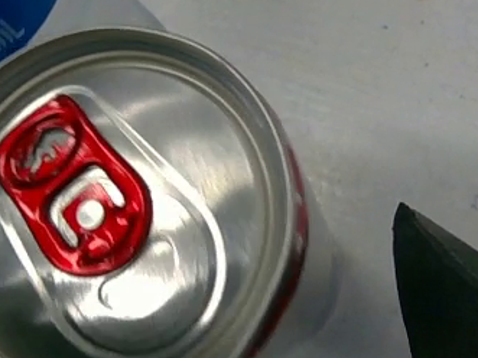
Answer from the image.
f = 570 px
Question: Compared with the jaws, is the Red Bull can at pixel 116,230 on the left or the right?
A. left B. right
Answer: A

